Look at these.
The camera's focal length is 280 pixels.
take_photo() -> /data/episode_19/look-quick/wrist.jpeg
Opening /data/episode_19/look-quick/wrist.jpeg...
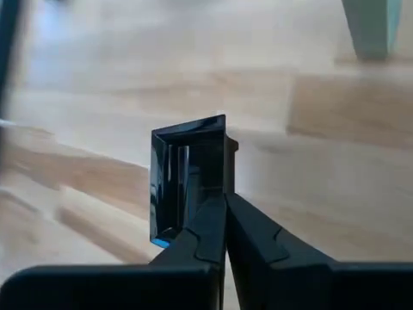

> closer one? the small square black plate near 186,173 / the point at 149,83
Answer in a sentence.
From the camera's viewpoint, the closer of the small square black plate near 186,173 and the point at 149,83 is the small square black plate near 186,173.
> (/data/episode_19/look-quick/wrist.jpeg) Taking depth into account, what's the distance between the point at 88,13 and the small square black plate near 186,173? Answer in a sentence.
As the crow flies, the point at 88,13 to the small square black plate near 186,173 is 30.6 cm.
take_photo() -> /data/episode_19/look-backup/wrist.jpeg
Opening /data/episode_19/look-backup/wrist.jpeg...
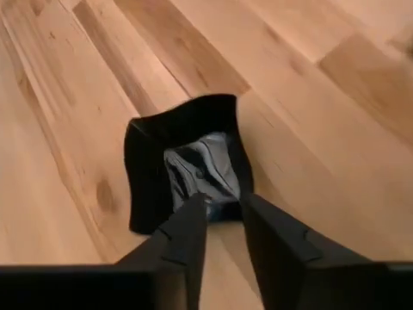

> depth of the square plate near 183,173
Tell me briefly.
The square plate near 183,173 sits 18.8 cm from the camera.
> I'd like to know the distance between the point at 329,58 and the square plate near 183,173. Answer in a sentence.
Taking depth into account, the point at 329,58 and the square plate near 183,173 are 13.5 cm apart.
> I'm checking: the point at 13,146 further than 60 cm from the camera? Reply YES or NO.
NO
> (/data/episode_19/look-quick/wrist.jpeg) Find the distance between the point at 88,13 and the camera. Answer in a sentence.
From where the picture was taken, the point at 88,13 is about 34.0 cm away.
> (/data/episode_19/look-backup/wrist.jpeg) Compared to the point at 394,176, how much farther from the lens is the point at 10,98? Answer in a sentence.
Along the optical axis, the point at 10,98 is offset behind the point at 394,176 by 14.4 cm.
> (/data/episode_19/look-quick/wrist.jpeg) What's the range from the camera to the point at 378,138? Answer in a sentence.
In camera coordinates, the point at 378,138 has a depth of 15.3 cm.
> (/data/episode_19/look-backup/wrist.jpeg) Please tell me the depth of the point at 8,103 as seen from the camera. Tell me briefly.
The depth of the point at 8,103 is 31.8 cm.
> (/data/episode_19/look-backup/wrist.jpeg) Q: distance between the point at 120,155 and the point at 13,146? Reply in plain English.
Straight-line distance, the point at 120,155 to the point at 13,146: 14.2 cm.
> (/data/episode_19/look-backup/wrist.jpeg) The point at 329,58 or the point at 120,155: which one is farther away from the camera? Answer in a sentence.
Of the two, the point at 329,58 and the point at 120,155, the farther is the point at 120,155.
